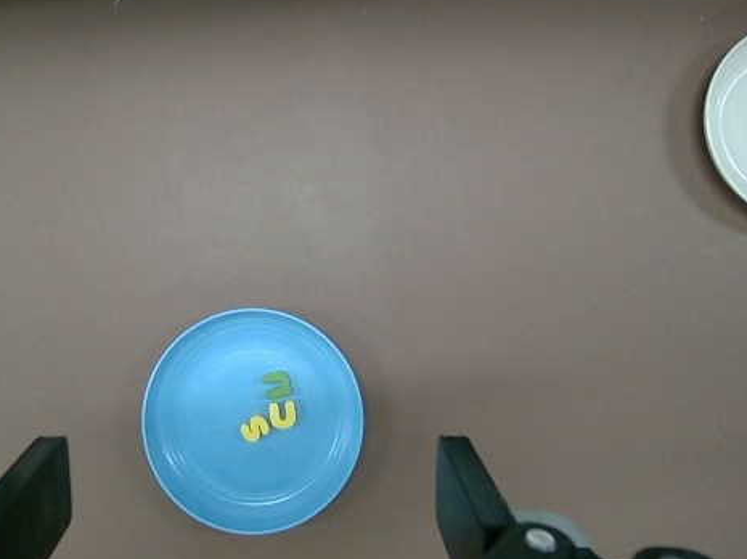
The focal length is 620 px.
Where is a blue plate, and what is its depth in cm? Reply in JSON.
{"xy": [251, 403], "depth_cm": 57.4}
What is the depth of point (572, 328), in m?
0.582
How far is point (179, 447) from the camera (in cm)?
56.7
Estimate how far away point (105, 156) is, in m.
0.610
